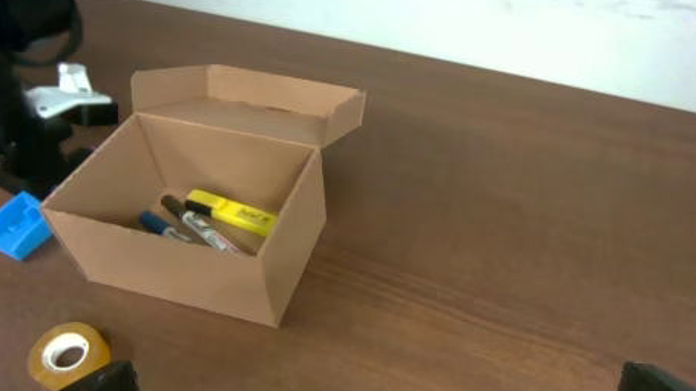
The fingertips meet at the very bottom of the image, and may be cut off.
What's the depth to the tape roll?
42 cm
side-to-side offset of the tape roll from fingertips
27 cm to the left
